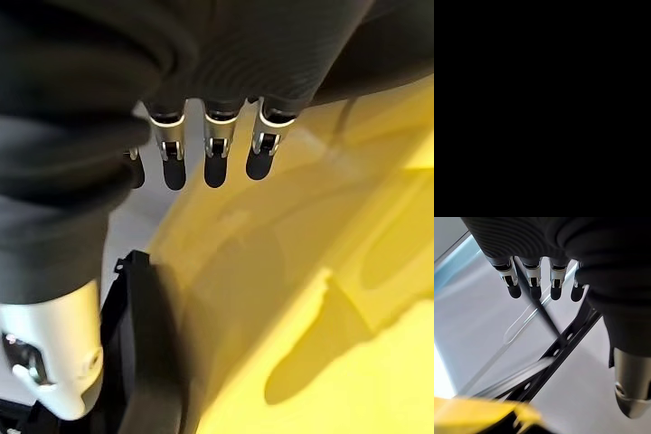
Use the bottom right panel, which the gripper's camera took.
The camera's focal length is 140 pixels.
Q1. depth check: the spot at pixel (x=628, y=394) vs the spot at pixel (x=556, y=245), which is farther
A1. spot at pixel (x=628, y=394)

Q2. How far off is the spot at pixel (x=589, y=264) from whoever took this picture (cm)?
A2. 6.0

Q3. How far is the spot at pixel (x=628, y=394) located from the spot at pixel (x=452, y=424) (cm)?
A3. 11.0

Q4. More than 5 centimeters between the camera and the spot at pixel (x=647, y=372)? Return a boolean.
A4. True

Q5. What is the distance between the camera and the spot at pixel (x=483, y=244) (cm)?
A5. 8.5

